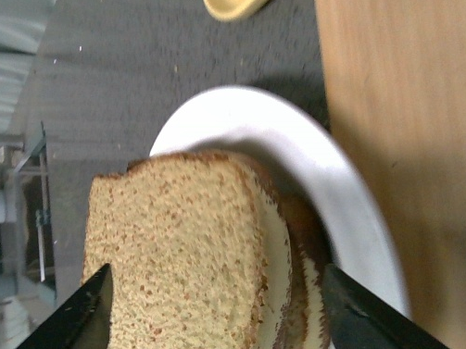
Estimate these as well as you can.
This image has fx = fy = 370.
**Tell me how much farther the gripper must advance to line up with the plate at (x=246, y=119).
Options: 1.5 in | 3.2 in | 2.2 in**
3.2 in

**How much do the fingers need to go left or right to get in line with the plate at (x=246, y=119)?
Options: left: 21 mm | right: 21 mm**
right: 21 mm

